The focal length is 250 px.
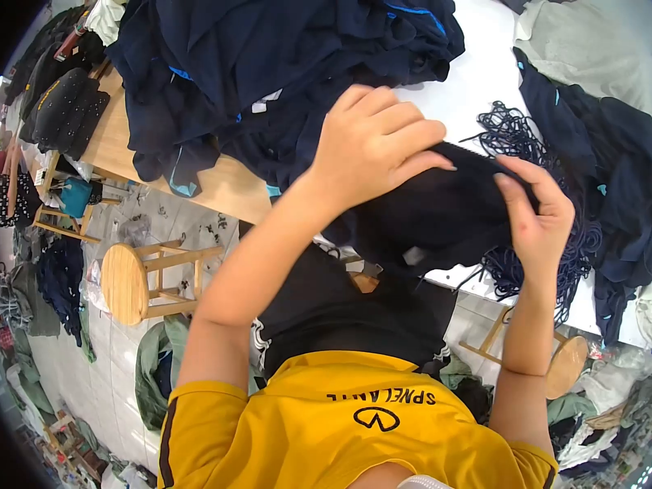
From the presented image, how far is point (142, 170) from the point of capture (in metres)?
0.456

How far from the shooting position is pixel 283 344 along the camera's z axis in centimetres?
43.0

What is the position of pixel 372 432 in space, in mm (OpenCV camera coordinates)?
(42, 191, 200)

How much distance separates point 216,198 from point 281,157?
17.8cm

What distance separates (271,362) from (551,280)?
0.430m

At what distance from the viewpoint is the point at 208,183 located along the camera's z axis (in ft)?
1.600

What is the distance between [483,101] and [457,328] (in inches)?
45.66

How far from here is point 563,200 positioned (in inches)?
5.40

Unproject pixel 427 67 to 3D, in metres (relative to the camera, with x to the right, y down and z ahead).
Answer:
(0.193, -0.354, 0.377)

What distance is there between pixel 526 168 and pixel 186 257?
3.761 ft

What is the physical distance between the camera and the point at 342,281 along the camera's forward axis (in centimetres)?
56.6

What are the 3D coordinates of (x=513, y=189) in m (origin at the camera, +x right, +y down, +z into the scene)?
(0.158, -0.048, 0.167)

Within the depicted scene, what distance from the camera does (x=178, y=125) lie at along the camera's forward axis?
388 millimetres

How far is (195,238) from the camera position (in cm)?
126.7

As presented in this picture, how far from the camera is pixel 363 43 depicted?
0.328m

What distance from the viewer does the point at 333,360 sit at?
351 mm

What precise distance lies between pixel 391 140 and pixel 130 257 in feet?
2.899
